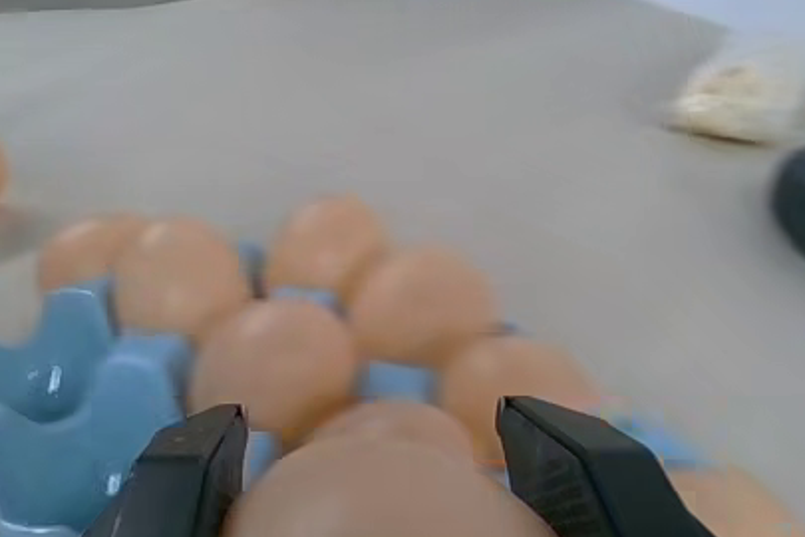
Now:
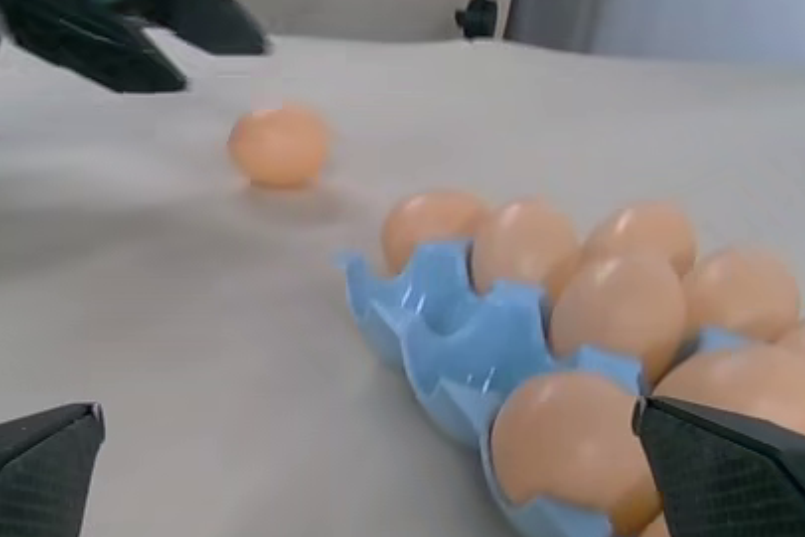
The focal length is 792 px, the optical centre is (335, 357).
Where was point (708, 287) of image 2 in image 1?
[384, 302]
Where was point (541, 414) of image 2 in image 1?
out of view
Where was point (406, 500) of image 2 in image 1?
out of view
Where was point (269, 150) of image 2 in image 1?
out of view
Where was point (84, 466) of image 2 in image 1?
on the gripper
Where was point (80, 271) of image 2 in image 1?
out of view
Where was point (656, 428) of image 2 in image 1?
on the gripper
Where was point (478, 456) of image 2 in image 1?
out of view
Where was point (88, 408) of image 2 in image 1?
on the gripper
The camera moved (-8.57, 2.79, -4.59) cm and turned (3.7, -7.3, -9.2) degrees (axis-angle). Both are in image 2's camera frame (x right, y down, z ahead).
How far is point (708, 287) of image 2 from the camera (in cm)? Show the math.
Match in image 1: (384, 302)
Lens distortion: small
With the camera's turn undone = (384, 302) rotated by (-3.7, 7.3, 9.2) degrees = (490, 369)
Parallax in x = 490 - 708 = -218 px
Pixels from centre = 490 - 335 = 155 px
Depth = (focal length * move right - pixels from centre * move ahead) / parallax = (792 * (-8.57) - 155 * (-4.59)) / (-218) = (-6787.44 - (-711.45)) / (-218) = -6075.99 / (-218) = 27.9 cm
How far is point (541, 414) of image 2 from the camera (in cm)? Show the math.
Match in image 1: out of view, so can't triangulate
Depth: about 19.9 cm
